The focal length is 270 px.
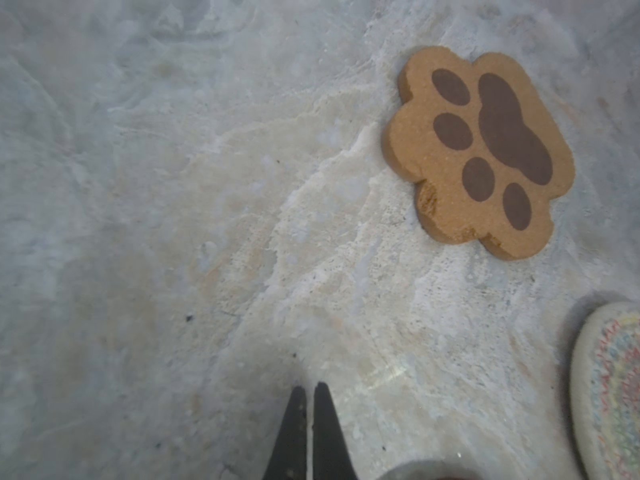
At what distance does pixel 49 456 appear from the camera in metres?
0.075

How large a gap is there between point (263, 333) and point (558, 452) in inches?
5.95

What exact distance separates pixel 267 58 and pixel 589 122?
225 millimetres

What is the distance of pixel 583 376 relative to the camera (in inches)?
5.35

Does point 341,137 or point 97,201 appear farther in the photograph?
point 341,137

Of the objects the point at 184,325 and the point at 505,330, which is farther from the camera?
the point at 505,330

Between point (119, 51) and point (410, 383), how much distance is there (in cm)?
17.7

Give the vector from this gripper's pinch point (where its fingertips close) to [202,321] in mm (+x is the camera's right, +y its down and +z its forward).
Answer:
(-37, -25, 3)

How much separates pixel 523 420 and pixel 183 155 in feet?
0.618

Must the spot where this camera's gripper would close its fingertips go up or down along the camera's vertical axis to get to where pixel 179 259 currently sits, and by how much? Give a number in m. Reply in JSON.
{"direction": "up", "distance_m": 0.046}

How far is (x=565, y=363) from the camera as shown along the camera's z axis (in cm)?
14.6

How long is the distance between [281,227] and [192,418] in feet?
0.236

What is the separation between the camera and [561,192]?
165 millimetres

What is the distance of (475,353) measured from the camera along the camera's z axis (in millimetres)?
130

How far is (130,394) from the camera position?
8.4 cm

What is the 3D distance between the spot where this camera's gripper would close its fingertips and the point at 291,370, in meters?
0.012

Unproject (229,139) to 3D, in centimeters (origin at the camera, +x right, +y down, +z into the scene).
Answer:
(-3.9, -4.0, 11.4)

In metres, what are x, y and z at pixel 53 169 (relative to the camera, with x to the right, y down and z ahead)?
(-0.095, -0.023, 0.091)

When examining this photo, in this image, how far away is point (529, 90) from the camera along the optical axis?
6.94 inches

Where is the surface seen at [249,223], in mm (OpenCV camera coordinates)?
(-29, -6, 109)

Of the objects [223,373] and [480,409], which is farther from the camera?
[480,409]

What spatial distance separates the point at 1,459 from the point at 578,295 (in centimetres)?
25.6

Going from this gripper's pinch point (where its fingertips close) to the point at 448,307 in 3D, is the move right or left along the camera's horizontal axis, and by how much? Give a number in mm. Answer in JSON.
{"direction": "right", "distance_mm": 66}

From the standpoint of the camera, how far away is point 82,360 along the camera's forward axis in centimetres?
8.2

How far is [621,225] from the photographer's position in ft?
0.612
